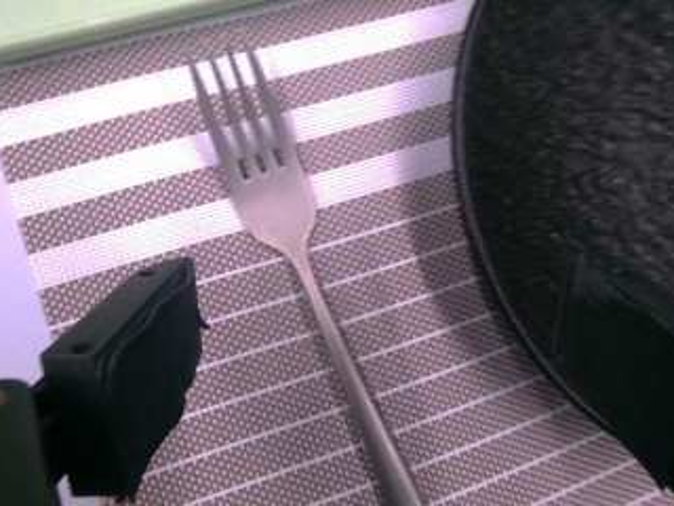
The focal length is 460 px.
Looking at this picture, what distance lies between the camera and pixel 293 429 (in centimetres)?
14.5

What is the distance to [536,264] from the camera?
0.456ft

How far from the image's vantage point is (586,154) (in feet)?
0.491

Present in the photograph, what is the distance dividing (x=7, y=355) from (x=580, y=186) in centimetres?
18.7

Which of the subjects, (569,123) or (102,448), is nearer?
(102,448)

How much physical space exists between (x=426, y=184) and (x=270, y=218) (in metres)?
0.053

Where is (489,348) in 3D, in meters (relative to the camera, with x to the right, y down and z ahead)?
(0.051, 0.032, 0.153)

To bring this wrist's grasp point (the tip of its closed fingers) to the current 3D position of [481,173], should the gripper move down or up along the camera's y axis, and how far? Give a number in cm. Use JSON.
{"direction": "up", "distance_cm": 3.0}

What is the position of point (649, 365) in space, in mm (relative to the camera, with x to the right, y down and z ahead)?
(49, 18, 71)

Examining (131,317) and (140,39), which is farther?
(140,39)

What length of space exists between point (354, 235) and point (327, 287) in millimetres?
19

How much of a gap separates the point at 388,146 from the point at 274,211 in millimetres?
44

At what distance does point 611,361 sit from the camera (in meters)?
0.079

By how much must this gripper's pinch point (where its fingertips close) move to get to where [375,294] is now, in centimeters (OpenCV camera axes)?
(0.4, 0.7, 3.8)

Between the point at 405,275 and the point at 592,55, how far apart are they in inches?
3.78

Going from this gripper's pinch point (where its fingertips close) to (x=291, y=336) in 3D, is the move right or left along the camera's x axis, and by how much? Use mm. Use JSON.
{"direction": "left", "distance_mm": 24}

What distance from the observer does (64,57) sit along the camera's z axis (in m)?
0.143

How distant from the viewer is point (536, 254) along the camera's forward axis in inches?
5.50

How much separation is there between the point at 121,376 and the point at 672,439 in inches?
3.22

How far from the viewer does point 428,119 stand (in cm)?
15.6

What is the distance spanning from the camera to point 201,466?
0.141 metres

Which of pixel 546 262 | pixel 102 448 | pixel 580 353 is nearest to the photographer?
pixel 102 448

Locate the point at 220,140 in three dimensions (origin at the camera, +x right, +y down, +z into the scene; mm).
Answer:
(-37, -36, 146)

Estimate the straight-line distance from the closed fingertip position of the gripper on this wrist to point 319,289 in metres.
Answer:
0.038

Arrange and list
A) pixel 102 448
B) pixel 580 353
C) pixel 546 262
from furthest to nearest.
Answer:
1. pixel 546 262
2. pixel 580 353
3. pixel 102 448

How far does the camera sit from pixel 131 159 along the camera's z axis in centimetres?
14.4
